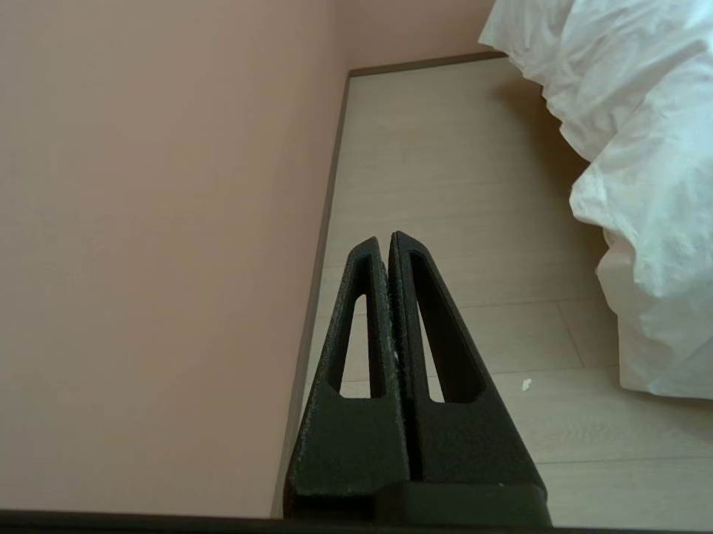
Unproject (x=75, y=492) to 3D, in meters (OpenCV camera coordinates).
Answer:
(-0.202, 0.162, 0.336)

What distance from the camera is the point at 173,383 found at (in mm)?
486

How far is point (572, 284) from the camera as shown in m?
1.13

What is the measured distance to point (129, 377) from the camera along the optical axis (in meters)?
0.41

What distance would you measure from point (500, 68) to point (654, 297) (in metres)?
2.11

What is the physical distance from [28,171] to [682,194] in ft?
2.25

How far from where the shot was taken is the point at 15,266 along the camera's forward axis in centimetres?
30.0

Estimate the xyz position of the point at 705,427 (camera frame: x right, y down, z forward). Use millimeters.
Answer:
(582, 268, 805)

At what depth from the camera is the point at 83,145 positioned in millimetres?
375

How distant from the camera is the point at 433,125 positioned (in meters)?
2.01

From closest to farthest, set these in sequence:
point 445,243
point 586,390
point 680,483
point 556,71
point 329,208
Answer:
1. point 680,483
2. point 586,390
3. point 556,71
4. point 445,243
5. point 329,208

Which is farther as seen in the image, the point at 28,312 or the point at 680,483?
the point at 680,483

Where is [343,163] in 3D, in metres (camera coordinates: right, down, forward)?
(-0.049, -0.392, 1.832)

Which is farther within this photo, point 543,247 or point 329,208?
point 329,208

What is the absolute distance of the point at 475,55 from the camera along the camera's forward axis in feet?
8.81

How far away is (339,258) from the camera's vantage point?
4.355ft

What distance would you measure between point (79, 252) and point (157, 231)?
0.403ft

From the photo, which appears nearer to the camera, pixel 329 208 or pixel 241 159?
pixel 241 159

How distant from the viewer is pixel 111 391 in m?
0.39

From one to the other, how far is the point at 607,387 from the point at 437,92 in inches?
70.91

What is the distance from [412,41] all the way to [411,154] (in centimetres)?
114.2

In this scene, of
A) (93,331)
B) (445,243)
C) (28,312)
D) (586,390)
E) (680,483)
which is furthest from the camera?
(445,243)

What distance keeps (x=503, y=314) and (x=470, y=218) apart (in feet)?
1.36
